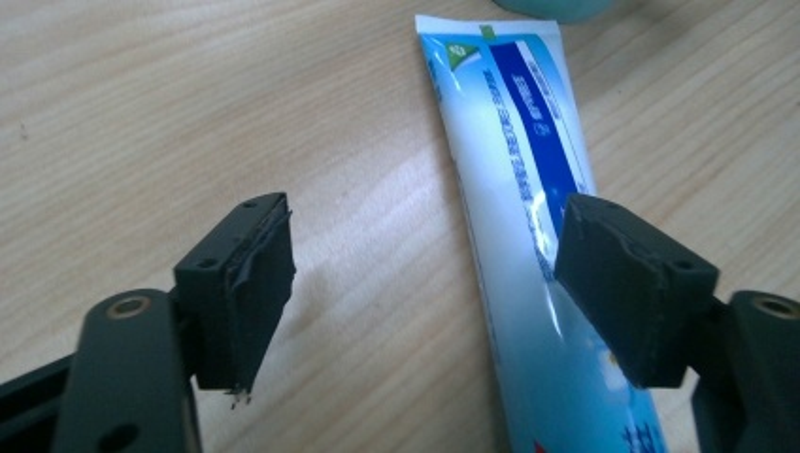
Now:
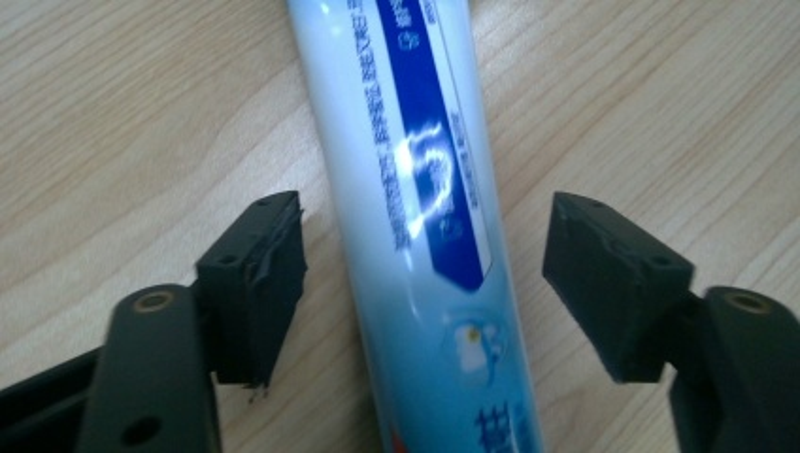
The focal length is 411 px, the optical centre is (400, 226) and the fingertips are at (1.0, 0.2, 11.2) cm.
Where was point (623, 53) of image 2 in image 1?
[693, 156]
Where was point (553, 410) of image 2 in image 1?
out of view
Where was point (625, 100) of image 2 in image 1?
[699, 192]
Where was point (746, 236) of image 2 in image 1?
out of view
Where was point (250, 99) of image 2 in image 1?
[399, 166]
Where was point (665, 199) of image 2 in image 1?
[744, 276]
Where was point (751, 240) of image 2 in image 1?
out of view
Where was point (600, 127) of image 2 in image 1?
[681, 211]
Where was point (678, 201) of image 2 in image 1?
[757, 278]
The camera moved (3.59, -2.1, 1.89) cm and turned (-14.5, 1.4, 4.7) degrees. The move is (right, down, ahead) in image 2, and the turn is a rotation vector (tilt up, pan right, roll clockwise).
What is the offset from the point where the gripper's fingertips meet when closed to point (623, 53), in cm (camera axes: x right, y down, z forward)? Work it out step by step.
In image 1: (693, 156)
Lens distortion: small
With the camera's turn undone = (693, 156) rotated by (14.5, -1.4, -4.7) degrees = (691, 18)
Parallax in x = 691 - 623 = 68 px
Pixels from centre = 691 - 400 = 291 px
Depth = (focal length * move right - pixels from centre * move ahead) / parallax = (411 * 3.59 - 291 * 1.89) / 68 = (1475.49 - 549.99) / 68 = 925.5 / 68 = 13.6 cm
Right of the camera = (x - centre x) * depth / focal length = (623 - 400) * 13.6 / 411 = 7.4 cm
Down from the camera = (y - centre y) * depth / focal length = (53 - 226) * 13.6 / 411 = -5.7 cm
From the fingertips = (right, down, depth) - fingertips = (7.4, -5.7, 13.6) - (1.0, 0.2, 11.2) = (6.4, -5.9, 2.4) cm
Would closing now pinch that exact spot? no
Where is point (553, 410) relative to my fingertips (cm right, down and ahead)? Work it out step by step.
In image 1: out of view, so can't triangulate
Depth by eye ~ 12.0 cm
Right of the camera = (x - centre x) * depth / focal length = (553 - 400) * 12.0 / 411 = 4.5 cm
Down from the camera = (y - centre y) * depth / focal length = (410 - 226) * 12.0 / 411 = 5.4 cm
From the fingertips = (right, down, depth) - fingertips = (4.5, 5.4, 12.0) - (1.0, 0.2, 11.2) = (3.5, 5.2, 0.8) cm
Would closing now pinch that exact spot? no
